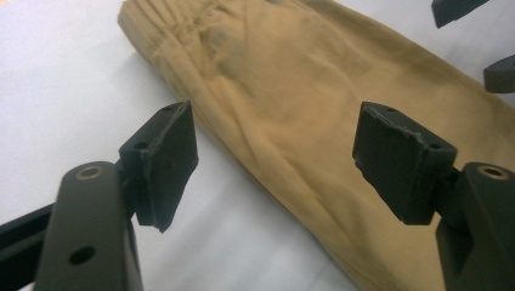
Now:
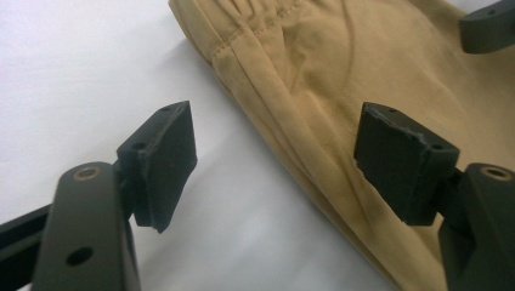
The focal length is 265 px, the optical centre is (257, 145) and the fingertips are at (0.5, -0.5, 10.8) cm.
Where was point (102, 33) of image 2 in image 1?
[73, 49]
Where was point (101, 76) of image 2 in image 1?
[72, 82]
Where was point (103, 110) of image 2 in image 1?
[74, 107]
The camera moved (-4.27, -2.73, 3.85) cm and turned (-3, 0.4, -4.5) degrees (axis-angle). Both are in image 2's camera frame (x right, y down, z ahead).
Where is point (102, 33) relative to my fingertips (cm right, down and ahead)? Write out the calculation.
Match in image 1: (73, 49)
Lens distortion: small
Without the rotation = (73, 49) rotated by (3, -0.4, 4.5) degrees = (75, 18)
Parallax in x = 75 − 102 = -27 px
Pixels from centre = 75 − 257 = -182 px
Depth = (focal length × move right − pixels from centre × move ahead) / parallax = (265 × (-4.27) − (-182) × 3.85) / (-27) = (-1131.55 − (-700.7)) / (-27) = -430.85 / (-27) = 16.0 cm
Right of the camera ≈ -9.5 cm
Down from the camera ≈ -6.9 cm
Offset = (right, down, depth) − fingertips = (-9.5, -6.9, 16.0) − (0.5, -0.5, 10.8) = (-10.0, -6.4, 5.2) cm
If I closed now, would that point be between the fingertips? no
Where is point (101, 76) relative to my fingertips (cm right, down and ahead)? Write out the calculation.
Match in image 1: (72, 82)
Lens distortion: small
Without the rotation = (72, 82) rotated by (3, -0.4, 4.5) degrees = (73, 52)
Parallax in x = 73 − 101 = -28 px
Pixels from centre = 73 − 257 = -184 px
Depth = (focal length × move right − pixels from centre × move ahead) / parallax = (265 × (-4.27) − (-184) × 3.85) / (-28) = (-1131.55 − (-708.4)) / (-28) = -423.15 / (-28) = 15.1 cm
Right of the camera = (x − centre x) × depth / focal length = (101 − 257) × 15.1 / 265 = -8.9 cm
Down from the camera = (y − centre y) × depth / focal length = (76 − 145) × 15.1 / 265 = -3.9 cm
Offset = (right, down, depth) − fingertips = (-8.9, -3.9, 15.1) − (0.5, -0.5, 10.8) = (-9.4, -3.4, 4.3) cm
If I closed now, would that point be between the fingertips? no
